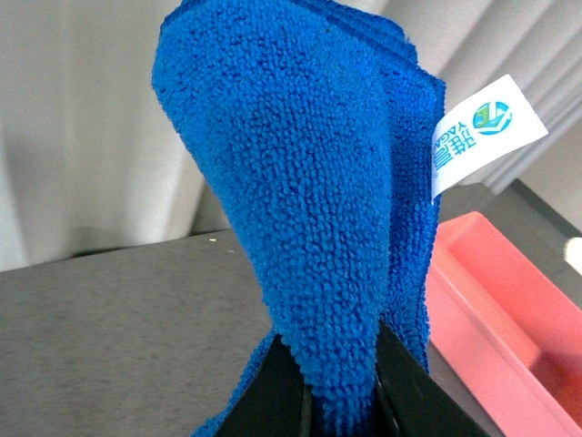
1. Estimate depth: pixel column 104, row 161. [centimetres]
37.3 cm.
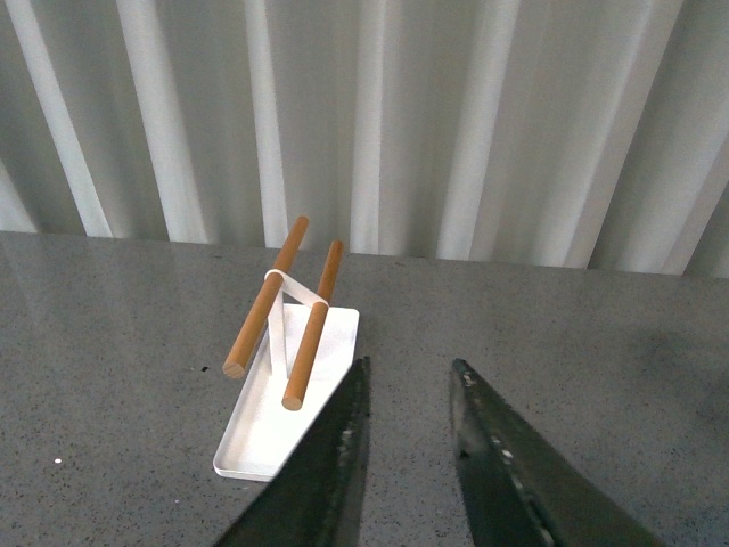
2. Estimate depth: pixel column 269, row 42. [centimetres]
54.7 cm.
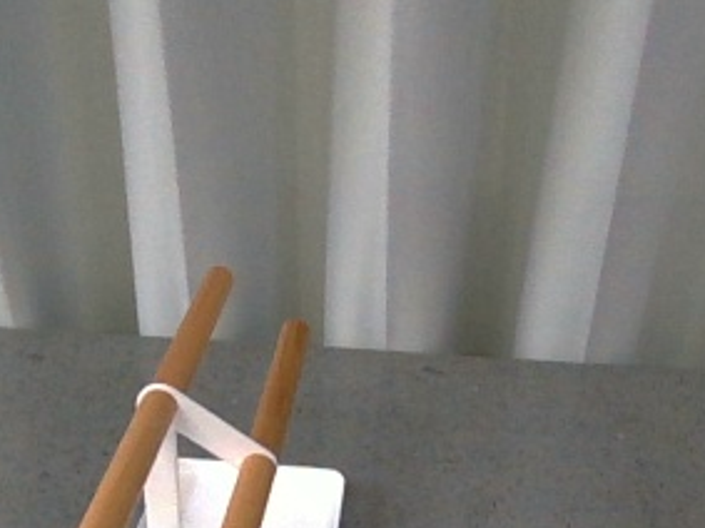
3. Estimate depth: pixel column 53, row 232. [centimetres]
73.4 cm.
